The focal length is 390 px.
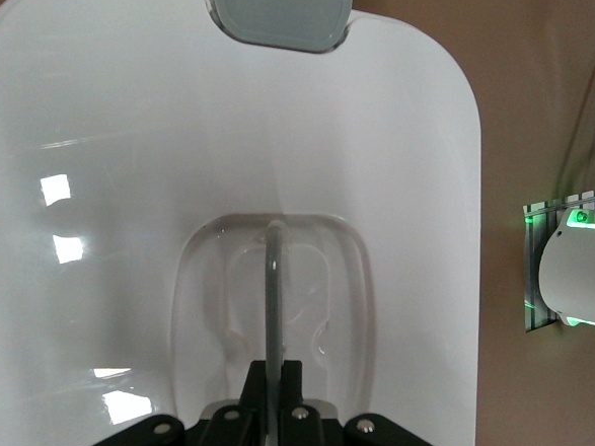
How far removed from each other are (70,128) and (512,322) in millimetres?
596

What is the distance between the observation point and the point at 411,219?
227mm

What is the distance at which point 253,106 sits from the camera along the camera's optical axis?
0.21 metres

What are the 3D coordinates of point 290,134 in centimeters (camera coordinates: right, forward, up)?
(-0.4, 21.3, 4.8)

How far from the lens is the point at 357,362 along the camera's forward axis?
22.1cm

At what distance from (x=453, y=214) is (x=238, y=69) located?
5.64 inches

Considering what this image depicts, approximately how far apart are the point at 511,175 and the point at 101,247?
52.8 centimetres

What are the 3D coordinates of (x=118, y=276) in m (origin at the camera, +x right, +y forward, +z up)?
(-0.088, 0.192, -0.026)

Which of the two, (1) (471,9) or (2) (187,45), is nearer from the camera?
(2) (187,45)

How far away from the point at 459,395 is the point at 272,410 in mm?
143

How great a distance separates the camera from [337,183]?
221mm

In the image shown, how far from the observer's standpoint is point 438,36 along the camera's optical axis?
0.47m

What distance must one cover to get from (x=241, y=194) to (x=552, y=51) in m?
0.56

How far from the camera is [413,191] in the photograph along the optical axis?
8.91 inches

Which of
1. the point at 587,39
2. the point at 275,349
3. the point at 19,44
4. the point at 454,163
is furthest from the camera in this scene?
the point at 587,39

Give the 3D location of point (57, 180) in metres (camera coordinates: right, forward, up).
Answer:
(-0.113, 0.184, 0.020)

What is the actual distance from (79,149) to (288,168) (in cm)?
10.3

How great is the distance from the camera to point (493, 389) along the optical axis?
55.7 centimetres

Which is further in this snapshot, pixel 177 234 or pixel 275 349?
pixel 177 234

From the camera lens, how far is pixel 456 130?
22.2 centimetres

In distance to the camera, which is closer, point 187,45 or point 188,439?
point 188,439

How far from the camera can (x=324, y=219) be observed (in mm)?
221

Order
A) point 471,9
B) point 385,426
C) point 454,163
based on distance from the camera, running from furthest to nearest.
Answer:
1. point 471,9
2. point 454,163
3. point 385,426
